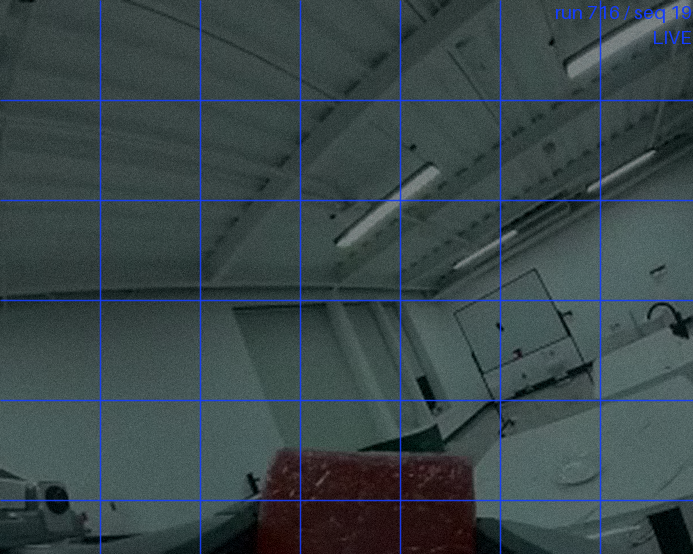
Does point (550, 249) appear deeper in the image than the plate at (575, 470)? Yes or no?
yes
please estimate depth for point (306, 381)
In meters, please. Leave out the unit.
3.92
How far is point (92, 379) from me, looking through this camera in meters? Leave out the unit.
2.24
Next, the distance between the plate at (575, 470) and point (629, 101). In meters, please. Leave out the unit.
4.74
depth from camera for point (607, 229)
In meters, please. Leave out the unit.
4.52
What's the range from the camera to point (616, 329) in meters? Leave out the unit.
4.35
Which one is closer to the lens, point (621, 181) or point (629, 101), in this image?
point (629, 101)
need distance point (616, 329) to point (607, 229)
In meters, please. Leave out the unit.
1.55
